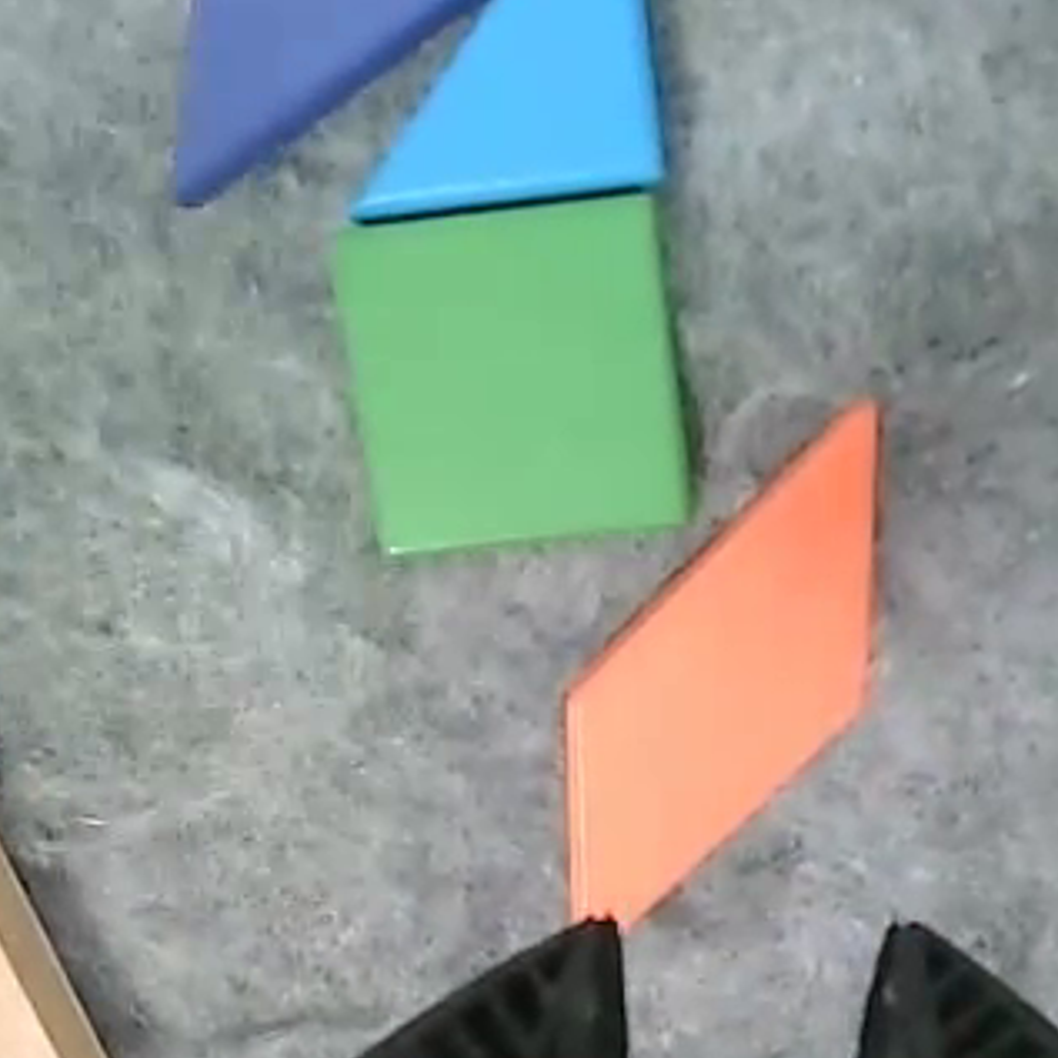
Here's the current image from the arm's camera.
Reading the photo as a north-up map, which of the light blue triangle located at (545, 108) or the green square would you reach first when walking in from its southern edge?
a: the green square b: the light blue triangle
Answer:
a
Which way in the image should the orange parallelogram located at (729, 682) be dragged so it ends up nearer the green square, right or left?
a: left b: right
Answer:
a
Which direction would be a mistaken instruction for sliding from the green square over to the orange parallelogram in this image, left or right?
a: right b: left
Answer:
b
